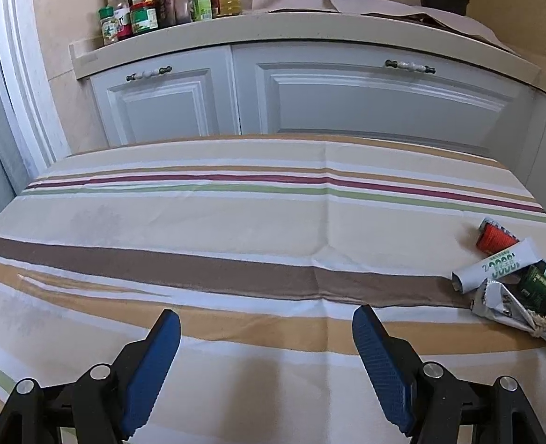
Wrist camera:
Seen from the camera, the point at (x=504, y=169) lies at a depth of 12.7 in.
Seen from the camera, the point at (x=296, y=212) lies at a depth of 9.9 in.
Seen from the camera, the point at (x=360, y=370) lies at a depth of 5.5 in.
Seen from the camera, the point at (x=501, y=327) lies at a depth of 5.7 in.
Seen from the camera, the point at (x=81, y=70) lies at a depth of 21.7 in.
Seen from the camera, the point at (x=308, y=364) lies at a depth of 5.7 in.
